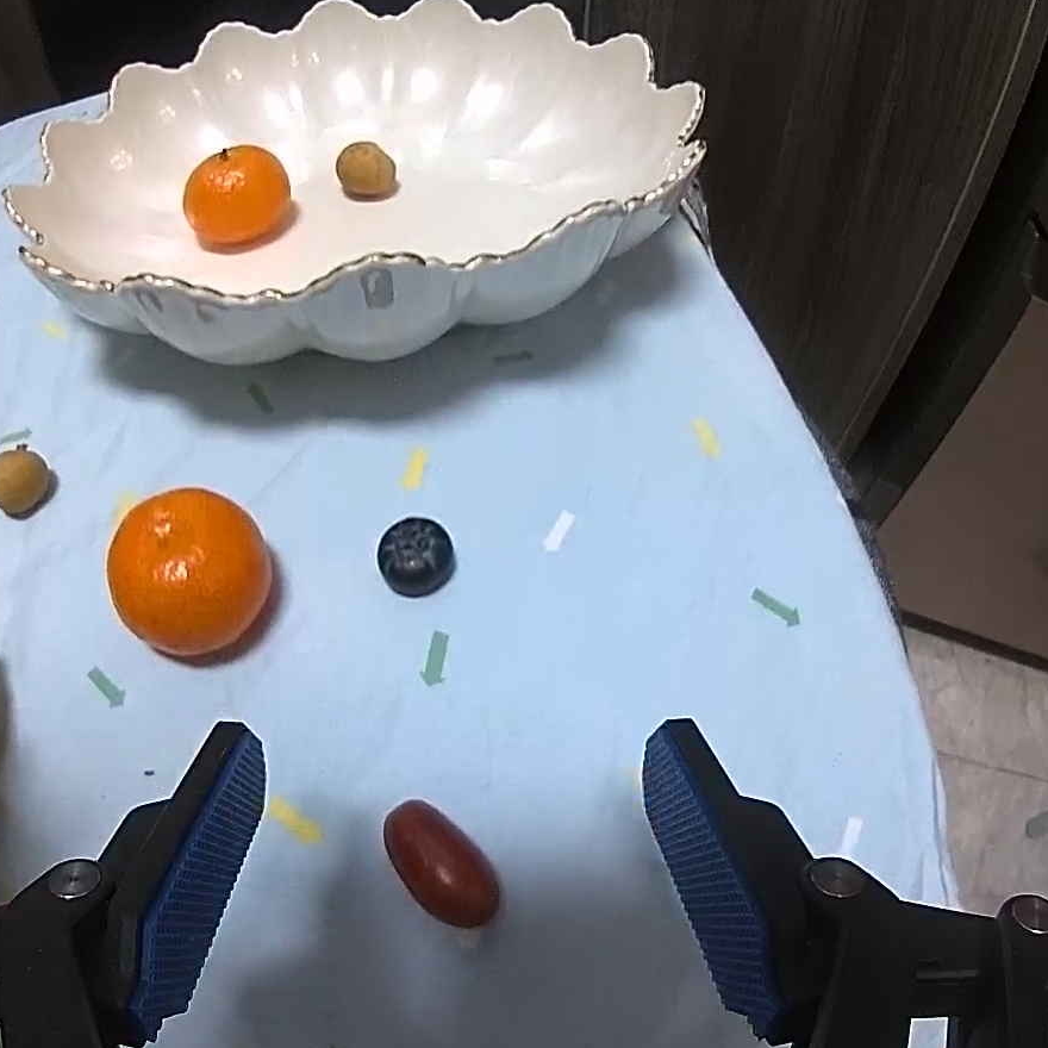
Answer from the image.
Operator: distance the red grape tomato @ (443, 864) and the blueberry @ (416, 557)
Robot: 8.2cm
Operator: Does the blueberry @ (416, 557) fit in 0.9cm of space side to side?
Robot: no
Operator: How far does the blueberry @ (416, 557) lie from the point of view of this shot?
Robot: 19.8cm
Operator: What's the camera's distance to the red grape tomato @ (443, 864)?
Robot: 15.1cm
